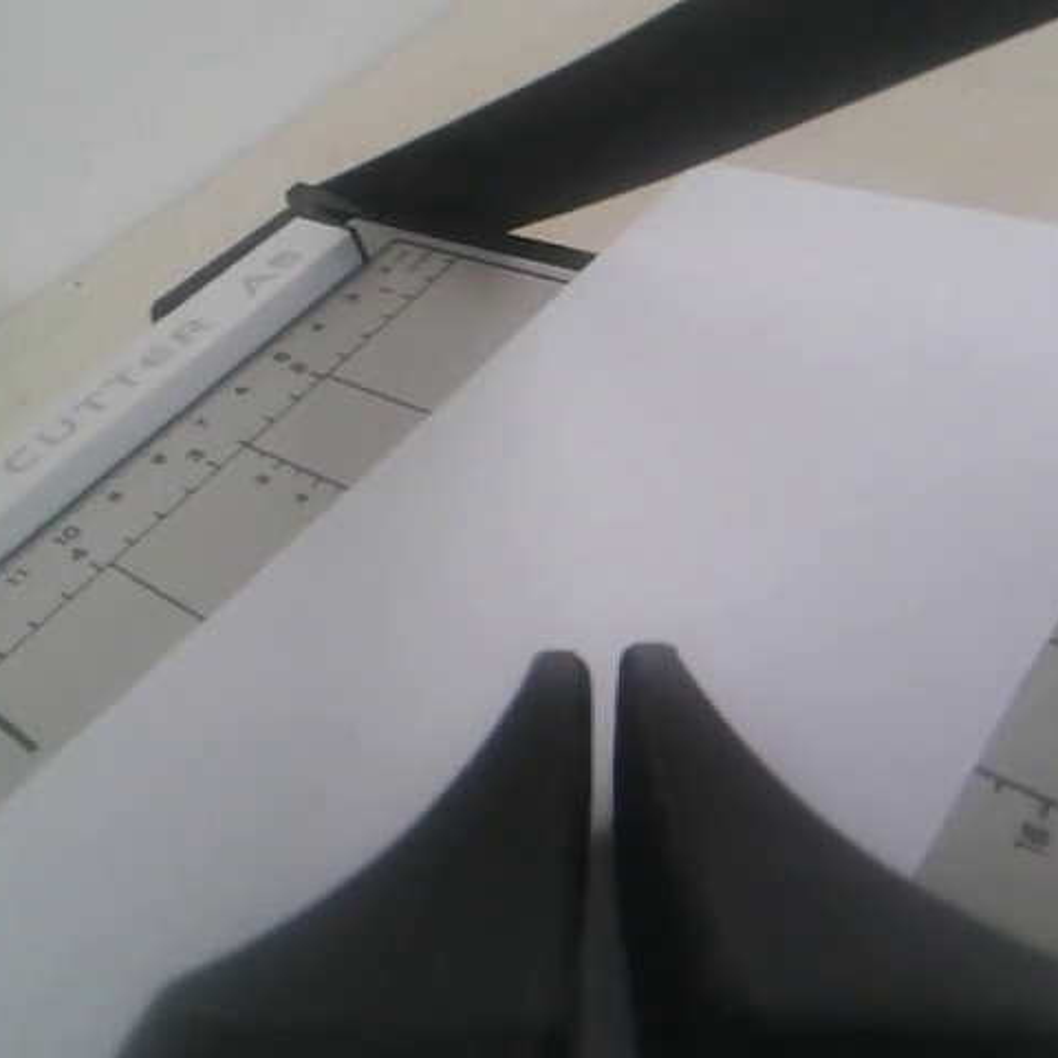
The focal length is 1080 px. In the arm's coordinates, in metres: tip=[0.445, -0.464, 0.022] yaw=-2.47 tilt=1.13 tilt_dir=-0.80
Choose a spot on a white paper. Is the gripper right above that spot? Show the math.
White paper: at (741, 441)
Going straight down, the gripper lands at: (643, 830)
Error right in the image ≈ 0.018 m
Error up in the image ≈ 0.064 m
Image right, in the arm's axes = (cos(yaw), sin(yaw)) = (cos(-2.47), sin(-2.47)) = (-0.783, -0.622)
Image up, in the arm's axes = (-sin(yaw), cos(yaw)) = (0.622, -0.783)
Move = error right × image right + error up × image up = 0.018 × (-0.783, -0.622) + 0.064 × (0.622, -0.783) = (0.026, -0.061) m
Goal = tip + move = (0.445, -0.464) + (0.026, -0.061) = (0.471, -0.525) m
Distance to move = √(0.026² + (-0.061)²) = 0.066 m
Lined up (within 0.02 m)? 0.066 ≥ 0.02, so no
